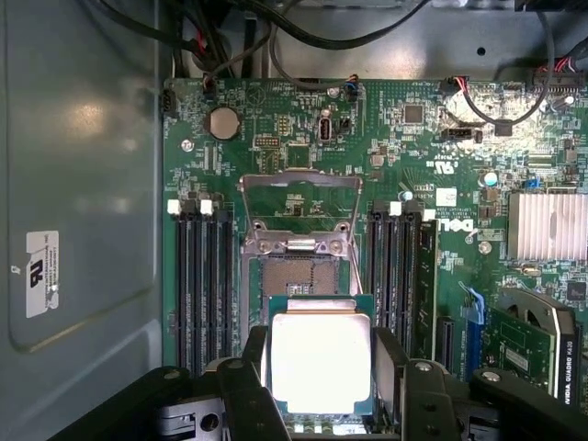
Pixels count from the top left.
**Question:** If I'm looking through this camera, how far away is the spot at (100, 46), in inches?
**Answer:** Roughly 6in

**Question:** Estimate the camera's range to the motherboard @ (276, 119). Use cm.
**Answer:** Roughly 24cm

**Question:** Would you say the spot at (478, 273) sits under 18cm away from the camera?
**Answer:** No

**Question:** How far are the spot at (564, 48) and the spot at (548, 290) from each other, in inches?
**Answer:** Roughly 6in

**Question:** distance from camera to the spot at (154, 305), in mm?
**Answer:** Roughly 235mm

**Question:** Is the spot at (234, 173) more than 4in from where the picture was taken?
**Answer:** Yes

